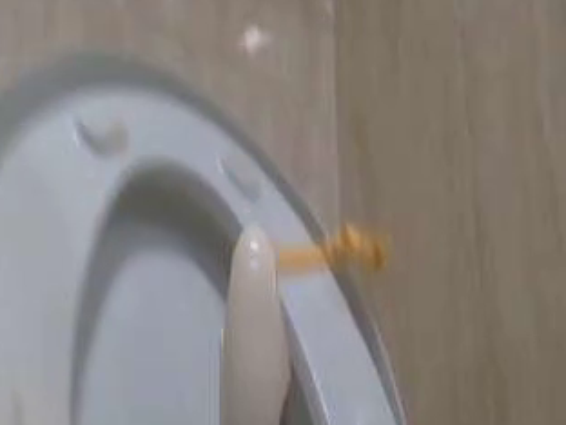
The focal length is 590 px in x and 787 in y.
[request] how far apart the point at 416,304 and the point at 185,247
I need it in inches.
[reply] Somewhere around 19.8 inches.
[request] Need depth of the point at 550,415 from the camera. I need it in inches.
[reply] That's 28.3 inches.
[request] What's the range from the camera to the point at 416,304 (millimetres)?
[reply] 910 millimetres or so.
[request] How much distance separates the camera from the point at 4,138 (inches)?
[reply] I'd say 15.9 inches.
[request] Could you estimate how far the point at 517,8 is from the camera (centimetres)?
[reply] About 87.6 centimetres.
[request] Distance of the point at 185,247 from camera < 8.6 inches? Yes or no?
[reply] No.
